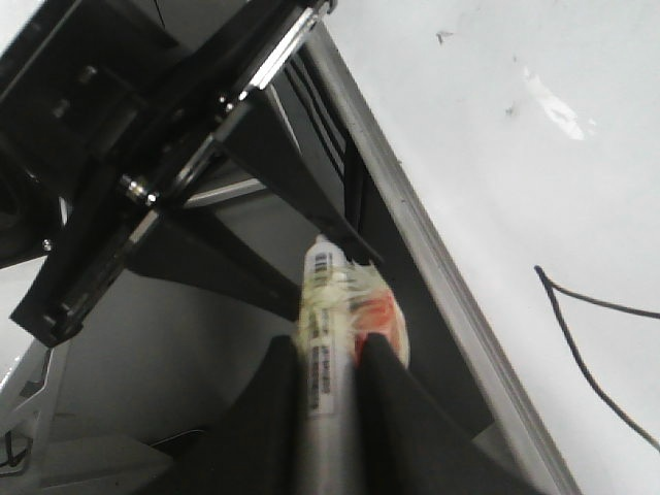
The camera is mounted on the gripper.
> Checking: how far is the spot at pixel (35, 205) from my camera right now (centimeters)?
Close to 39.9 cm.
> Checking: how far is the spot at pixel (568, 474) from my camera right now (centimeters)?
Close to 21.7 cm.
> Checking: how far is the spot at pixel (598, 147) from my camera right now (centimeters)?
Close to 22.5 cm.
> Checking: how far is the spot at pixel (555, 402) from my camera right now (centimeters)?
Close to 22.5 cm.
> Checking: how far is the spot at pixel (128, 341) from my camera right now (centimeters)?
Close to 124.7 cm.
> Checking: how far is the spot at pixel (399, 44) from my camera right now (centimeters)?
Close to 32.0 cm.
